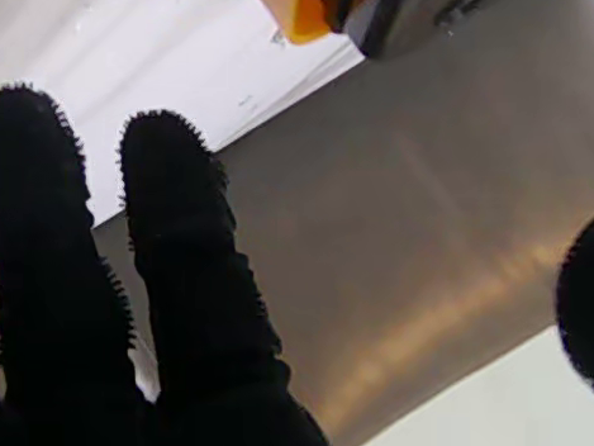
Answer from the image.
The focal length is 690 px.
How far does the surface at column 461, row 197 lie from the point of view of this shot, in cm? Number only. 44
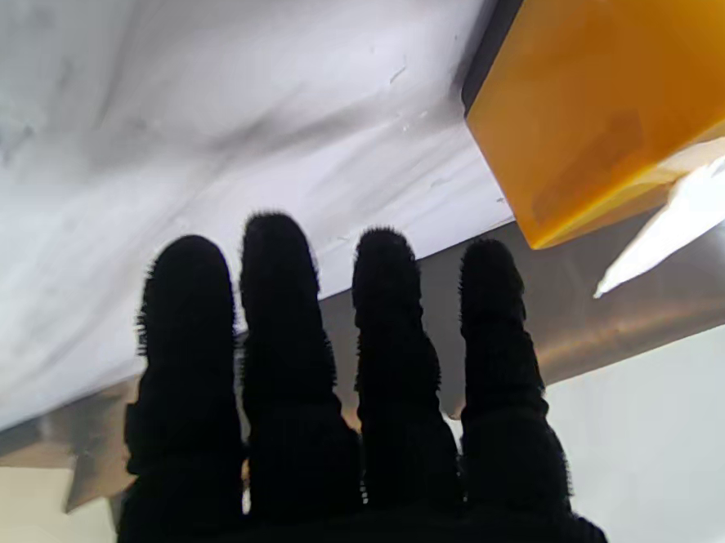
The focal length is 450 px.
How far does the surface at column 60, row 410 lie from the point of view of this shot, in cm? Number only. 57
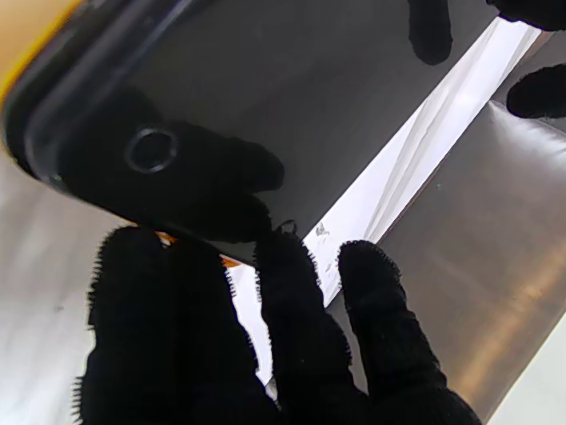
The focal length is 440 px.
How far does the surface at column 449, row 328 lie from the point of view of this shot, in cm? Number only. 38
